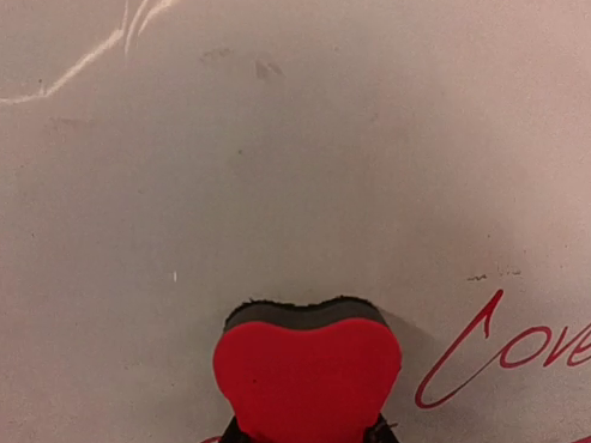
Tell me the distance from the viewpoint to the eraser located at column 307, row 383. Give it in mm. 78 mm
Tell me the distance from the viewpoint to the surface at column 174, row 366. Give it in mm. 101 mm
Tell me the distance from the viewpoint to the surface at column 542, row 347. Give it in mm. 113 mm
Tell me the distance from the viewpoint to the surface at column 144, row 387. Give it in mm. 104 mm
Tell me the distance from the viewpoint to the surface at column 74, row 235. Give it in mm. 82 mm
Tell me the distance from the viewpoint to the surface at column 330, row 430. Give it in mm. 79 mm
